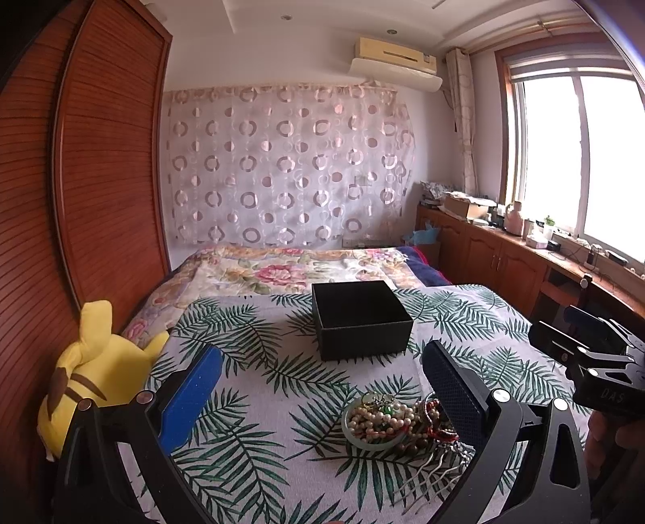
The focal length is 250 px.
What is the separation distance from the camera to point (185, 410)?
2.78 inches

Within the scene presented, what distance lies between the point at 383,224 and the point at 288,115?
134.2 centimetres

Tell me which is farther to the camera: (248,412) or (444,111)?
(444,111)

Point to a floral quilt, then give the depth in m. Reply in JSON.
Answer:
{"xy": [290, 270], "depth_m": 1.316}

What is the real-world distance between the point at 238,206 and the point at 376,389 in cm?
207.4

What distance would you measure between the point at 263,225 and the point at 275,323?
1.870 m

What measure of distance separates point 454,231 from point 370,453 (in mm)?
1929

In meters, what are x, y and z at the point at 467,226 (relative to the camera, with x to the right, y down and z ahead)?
(1.086, -0.358, 1.609)

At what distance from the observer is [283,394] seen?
0.271 metres

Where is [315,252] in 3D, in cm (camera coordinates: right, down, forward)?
(-3.9, -13.9, 157.0)

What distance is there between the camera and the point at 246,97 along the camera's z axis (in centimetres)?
166.3

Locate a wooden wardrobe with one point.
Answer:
(101, 161)

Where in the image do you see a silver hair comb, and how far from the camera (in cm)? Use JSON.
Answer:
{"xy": [435, 470], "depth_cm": 16.9}

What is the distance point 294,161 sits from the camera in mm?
1967

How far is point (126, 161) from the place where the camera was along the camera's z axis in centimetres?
73.5

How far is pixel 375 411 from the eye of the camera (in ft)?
0.749

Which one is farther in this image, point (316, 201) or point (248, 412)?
point (316, 201)

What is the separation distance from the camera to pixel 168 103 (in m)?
1.520

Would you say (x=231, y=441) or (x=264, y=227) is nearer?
(x=231, y=441)

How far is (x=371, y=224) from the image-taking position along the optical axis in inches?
89.45

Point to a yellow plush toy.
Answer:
[93,375]
